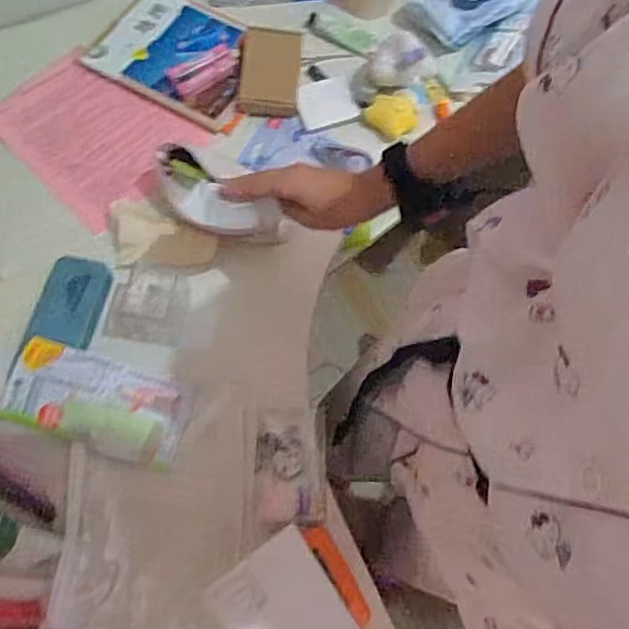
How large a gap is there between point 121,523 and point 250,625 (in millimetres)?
200

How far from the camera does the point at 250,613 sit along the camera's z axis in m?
0.507

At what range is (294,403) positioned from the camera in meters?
0.680

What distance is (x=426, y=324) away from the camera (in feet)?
1.690

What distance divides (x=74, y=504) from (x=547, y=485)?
50.8 centimetres

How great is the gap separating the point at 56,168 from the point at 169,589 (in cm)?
54.2

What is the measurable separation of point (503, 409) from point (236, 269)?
1.526 feet

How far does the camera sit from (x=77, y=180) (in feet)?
2.554

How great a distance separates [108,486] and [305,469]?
21.0 centimetres

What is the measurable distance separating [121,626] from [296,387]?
0.950 ft

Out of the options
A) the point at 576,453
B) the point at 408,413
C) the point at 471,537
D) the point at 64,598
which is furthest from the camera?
the point at 64,598

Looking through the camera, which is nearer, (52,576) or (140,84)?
(52,576)

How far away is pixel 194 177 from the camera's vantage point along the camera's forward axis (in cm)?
72.8

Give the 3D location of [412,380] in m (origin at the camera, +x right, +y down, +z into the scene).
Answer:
(0.079, 0.051, 0.498)

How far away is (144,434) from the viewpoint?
0.654 meters

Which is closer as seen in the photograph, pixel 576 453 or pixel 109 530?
pixel 576 453

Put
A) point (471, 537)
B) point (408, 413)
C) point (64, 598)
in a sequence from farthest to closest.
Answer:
1. point (64, 598)
2. point (408, 413)
3. point (471, 537)

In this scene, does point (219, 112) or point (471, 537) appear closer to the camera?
point (471, 537)

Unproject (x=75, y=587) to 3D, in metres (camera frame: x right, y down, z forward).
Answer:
(-0.238, 0.268, 0.608)

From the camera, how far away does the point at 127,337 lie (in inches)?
27.79

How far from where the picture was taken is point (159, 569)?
627 millimetres

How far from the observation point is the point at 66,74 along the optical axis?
0.808 meters

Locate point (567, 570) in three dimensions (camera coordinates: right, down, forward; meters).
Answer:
(0.121, 0.121, 0.310)
